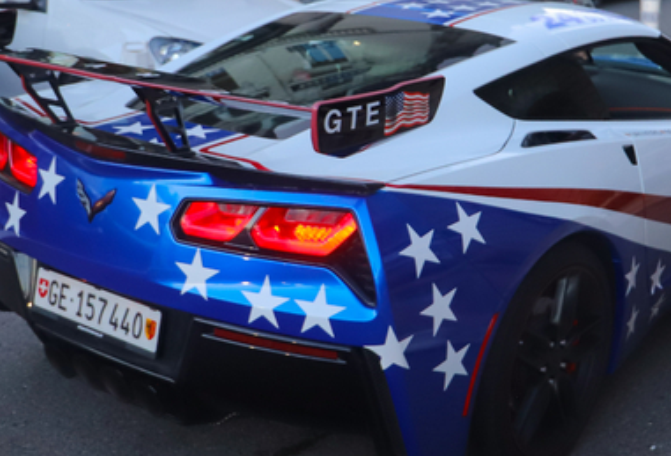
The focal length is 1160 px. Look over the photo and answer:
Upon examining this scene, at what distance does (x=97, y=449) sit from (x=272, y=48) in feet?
4.76

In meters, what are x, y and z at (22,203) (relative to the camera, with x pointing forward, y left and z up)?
(3.28, 0.86, 0.07)

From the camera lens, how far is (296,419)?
297 centimetres

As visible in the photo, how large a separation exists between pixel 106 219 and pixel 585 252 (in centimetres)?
138

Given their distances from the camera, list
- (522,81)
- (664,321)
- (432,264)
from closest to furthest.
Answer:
(432,264) < (522,81) < (664,321)

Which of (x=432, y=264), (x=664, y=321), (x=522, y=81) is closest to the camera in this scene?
(x=432, y=264)

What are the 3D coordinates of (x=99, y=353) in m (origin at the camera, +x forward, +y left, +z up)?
(3.14, 0.62, -0.33)

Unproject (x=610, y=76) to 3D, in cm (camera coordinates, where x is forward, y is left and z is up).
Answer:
(438, -105, 58)

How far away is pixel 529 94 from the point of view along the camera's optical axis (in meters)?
3.52

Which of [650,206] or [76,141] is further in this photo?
[650,206]

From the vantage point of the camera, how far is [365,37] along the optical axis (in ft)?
12.8

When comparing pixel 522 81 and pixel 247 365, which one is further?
pixel 522 81

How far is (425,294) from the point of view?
9.29 ft

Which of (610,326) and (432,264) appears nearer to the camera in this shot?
(432,264)

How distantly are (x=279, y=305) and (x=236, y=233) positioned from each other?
8.2 inches

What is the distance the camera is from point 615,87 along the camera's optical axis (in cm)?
435

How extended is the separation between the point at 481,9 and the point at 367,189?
1.51 metres

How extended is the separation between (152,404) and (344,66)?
1.26m

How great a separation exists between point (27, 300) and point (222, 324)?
76 centimetres

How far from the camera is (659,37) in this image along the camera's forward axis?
4.25 m

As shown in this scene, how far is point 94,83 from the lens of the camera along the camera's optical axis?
4.01 m

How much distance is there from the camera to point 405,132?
308 cm

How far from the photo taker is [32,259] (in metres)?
3.26
